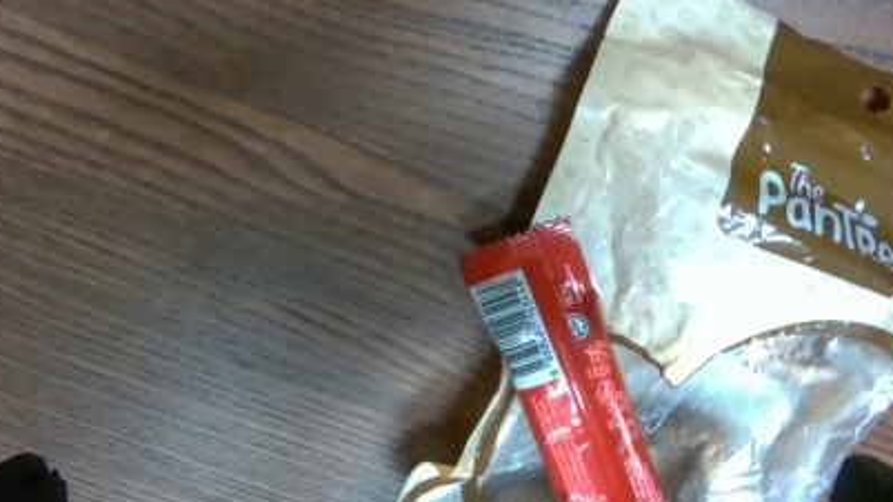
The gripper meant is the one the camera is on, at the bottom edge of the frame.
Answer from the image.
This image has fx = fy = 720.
Q: Give me the side offset to the red stick pack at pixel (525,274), measured from the fingertips. Give it in m. Return JSON. Use signs: + is left.
A: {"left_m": -0.027}
Q: Check: the beige snack pouch lies to the left of the end effector? Return JSON.
A: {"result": false}
Q: After going 0.2 m forward, am I still short of the red stick pack? Return JSON.
A: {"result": false}
Q: Along the approach axis, how far is the beige snack pouch ahead of the jaws? Give it in m. Return JSON.
A: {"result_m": 0.105}
